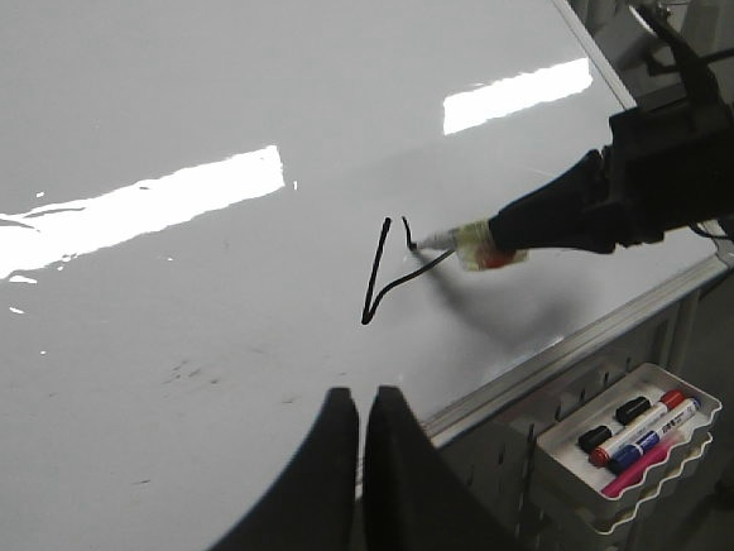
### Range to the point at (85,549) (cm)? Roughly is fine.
Approximately 29 centimetres.

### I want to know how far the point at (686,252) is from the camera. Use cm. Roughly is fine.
Roughly 57 centimetres.

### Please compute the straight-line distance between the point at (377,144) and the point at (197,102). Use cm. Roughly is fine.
My estimate is 13 centimetres.

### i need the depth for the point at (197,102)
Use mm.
404 millimetres, roughly.

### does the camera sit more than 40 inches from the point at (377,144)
No.

